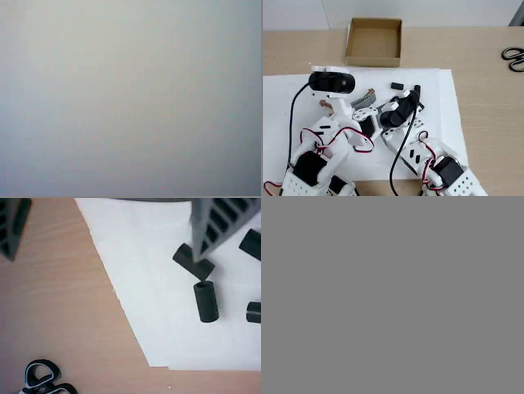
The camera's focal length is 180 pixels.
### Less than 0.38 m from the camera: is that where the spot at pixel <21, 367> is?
Yes

